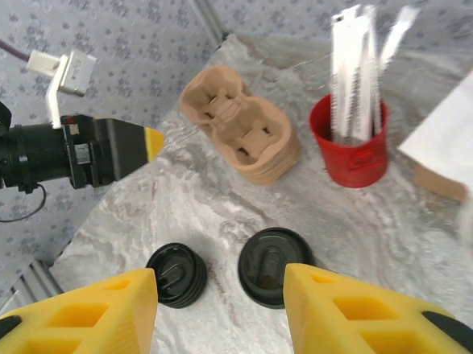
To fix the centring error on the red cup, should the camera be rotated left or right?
right
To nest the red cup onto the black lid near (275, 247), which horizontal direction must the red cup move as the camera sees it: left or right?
left
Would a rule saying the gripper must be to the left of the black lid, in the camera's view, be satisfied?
yes
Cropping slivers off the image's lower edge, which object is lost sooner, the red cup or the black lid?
the black lid
